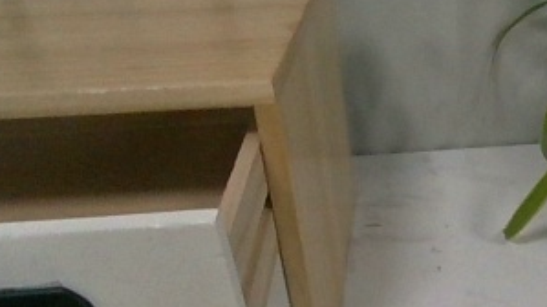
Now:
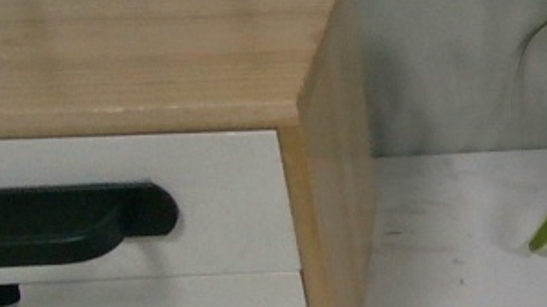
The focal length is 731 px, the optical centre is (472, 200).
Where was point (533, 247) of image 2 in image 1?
[508, 235]
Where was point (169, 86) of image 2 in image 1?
[150, 71]
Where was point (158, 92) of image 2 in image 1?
[139, 75]
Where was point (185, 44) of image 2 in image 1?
[166, 35]
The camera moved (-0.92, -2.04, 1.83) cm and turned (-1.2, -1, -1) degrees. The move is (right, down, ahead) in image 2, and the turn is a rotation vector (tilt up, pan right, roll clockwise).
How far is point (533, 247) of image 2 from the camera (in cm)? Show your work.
Same point in image 1: (508, 235)
Lens distortion: small
With the camera's turn undone = (508, 235) rotated by (1.2, 1, 1) degrees = (520, 220)
Shift in y = 220 - 247 = -27 px
Pixels from centre = 220 - 200 = 20 px
Depth = (focal length * move down - pixels from centre * move ahead) / shift = (731 * (-2.04) - 20 * 1.83) / (-27) = (-1491.24 - 36.6) / (-27) = -1527.84 / (-27) = 56.6 cm
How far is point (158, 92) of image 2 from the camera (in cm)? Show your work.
Same point in image 1: (139, 75)
Lens distortion: small
With the camera's turn undone = (139, 75) rotated by (1.2, 1, 1) degrees = (155, 55)
Shift in y = 55 - 92 = -37 px
Pixels from centre = 55 - 200 = -145 px
Depth = (focal length * move down - pixels from centre * move ahead) / shift = (731 * (-2.04) - (-145) * 1.83) / (-37) = (-1491.24 - (-265.35)) / (-37) = -1225.89 / (-37) = 33.1 cm
